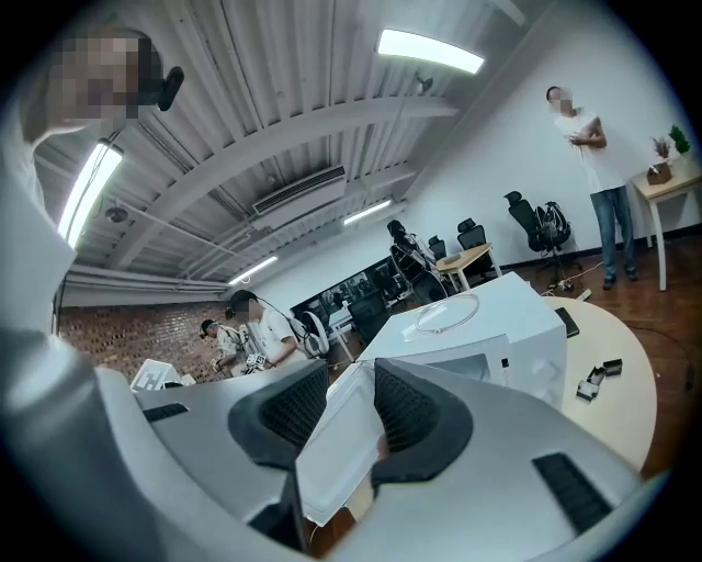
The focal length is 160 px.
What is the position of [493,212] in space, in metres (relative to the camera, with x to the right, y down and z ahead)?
(2.346, -1.088, 2.079)

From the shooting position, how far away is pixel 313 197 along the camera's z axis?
2.373 m

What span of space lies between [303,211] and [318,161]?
2.766ft

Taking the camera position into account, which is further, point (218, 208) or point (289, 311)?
point (289, 311)

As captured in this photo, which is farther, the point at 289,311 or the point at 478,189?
the point at 289,311

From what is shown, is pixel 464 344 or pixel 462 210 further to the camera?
pixel 462 210

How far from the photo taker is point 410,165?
310.8cm

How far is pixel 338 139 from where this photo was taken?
6.147 feet

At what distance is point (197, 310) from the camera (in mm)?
2776

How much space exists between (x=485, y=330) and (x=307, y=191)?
2.558 meters

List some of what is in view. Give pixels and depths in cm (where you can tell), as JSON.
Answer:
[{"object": "thin ring", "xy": [445, 314]}, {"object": "door", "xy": [339, 439]}, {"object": "microwave", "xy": [483, 329], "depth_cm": 25.1}]

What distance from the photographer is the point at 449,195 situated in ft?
8.980

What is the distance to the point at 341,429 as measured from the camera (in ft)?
0.992

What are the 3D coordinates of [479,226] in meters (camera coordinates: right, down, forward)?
(2.093, -0.840, 2.173)

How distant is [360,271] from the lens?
435.1 cm

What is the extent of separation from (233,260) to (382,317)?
3.331m

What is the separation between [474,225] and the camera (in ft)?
7.586

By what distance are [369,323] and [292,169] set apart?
93.87 inches
